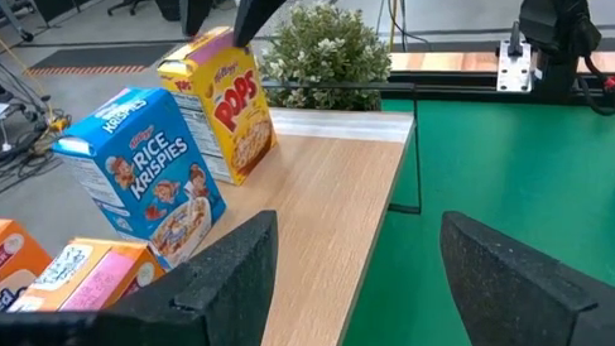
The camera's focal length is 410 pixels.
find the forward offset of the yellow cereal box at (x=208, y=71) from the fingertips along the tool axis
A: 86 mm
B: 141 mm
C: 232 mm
C
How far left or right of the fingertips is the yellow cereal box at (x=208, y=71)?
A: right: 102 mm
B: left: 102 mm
B
